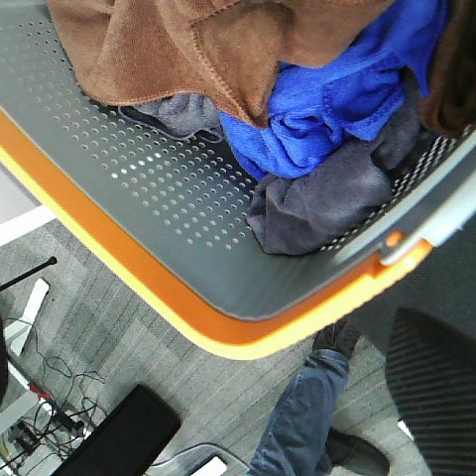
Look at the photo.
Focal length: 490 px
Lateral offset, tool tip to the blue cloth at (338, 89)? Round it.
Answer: 8 cm right
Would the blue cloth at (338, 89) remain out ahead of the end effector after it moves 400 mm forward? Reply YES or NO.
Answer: NO
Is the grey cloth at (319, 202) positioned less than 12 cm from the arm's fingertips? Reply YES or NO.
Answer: NO
